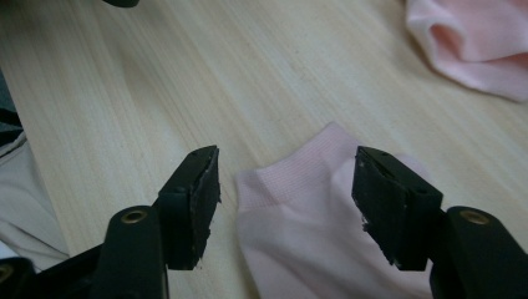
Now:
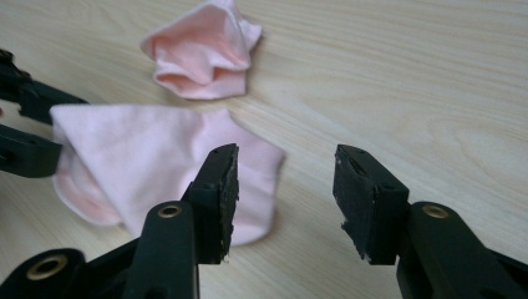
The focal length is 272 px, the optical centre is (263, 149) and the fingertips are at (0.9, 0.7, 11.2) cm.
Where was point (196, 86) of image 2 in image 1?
[451, 57]
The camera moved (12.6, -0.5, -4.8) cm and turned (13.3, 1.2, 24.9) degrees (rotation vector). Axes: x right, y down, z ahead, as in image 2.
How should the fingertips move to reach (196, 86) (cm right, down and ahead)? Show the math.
Same point in image 1: (451, 57)
Lens distortion: small
Corrected for the turn = (451, 57) rotated by (-13.3, -1.2, -24.9) degrees = (391, 60)
Disparity in x = 391 - 196 = 195 px
Pixels from centre = 391 - 263 = 128 px
Depth = (focal length · move right - pixels from centre · move ahead) / disparity = (272 · 12.6 - 128 · (-4.8)) / 195 = (3427.2 - (-614.4)) / 195 = 4041.6 / 195 = 20.7 cm
Right of the camera = (x - centre x) · depth / focal length = (196 - 263) · 20.7 / 272 = -5.1 cm
Down from the camera = (y - centre y) · depth / focal length = (86 - 149) · 20.7 / 272 = -4.8 cm
Offset = (right, down, depth) - fingertips = (-5.1, -4.8, 20.7) - (0.9, 0.7, 11.2) = (-6.0, -5.5, 9.5) cm
Is that point where the fingertips would close? no
